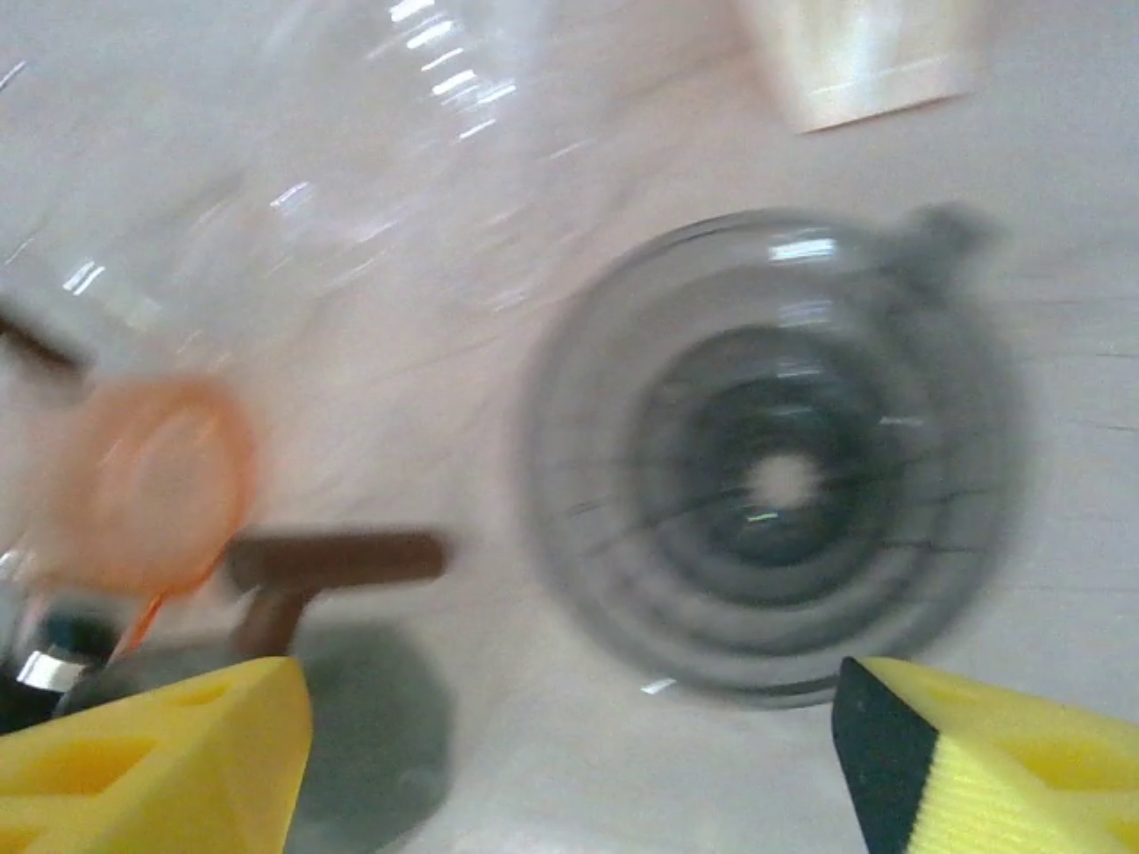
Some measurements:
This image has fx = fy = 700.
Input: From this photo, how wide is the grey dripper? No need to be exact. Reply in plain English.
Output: It's about 16 centimeters across.
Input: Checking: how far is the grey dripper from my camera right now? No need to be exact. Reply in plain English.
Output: About 22 centimeters from the camera.
